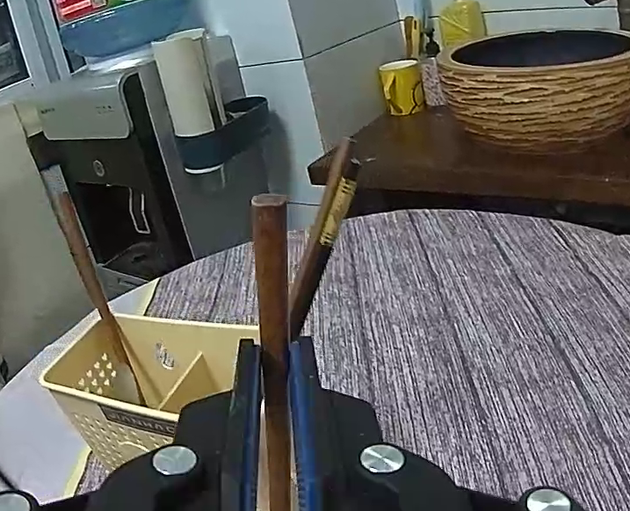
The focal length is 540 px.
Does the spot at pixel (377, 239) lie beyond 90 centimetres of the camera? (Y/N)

N.

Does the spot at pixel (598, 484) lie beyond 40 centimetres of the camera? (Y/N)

N.

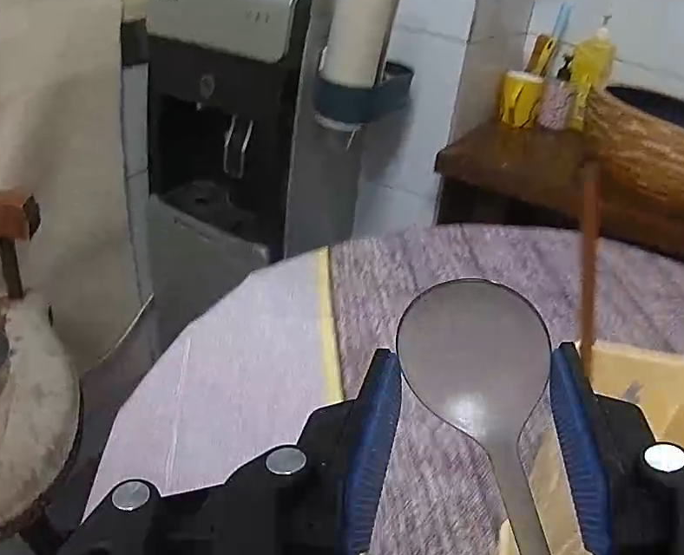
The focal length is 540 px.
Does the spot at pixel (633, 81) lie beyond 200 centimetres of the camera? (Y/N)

N.

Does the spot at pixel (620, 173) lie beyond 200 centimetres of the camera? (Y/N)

N.

